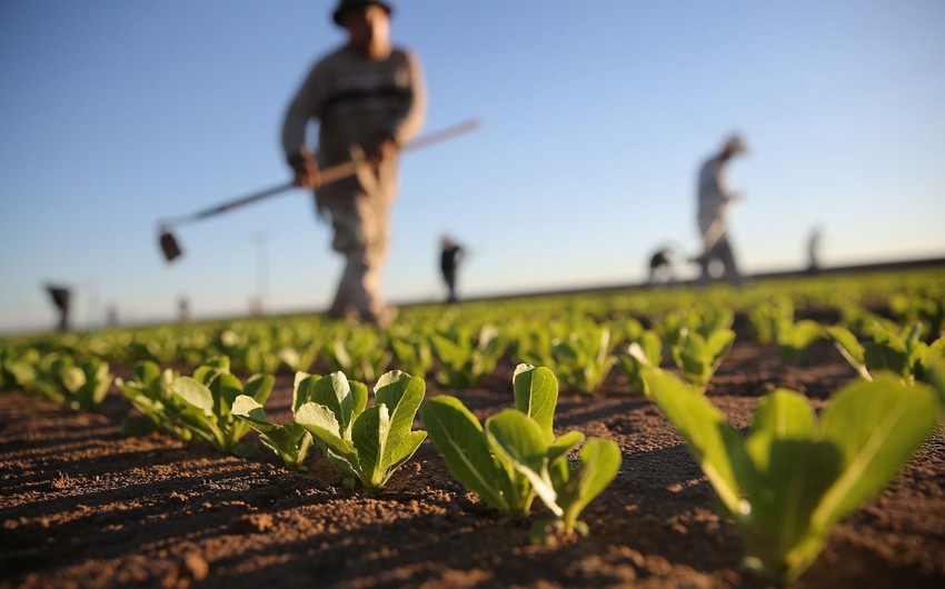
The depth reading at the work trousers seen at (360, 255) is 3.48 m.
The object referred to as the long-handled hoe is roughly 1.82 m long.
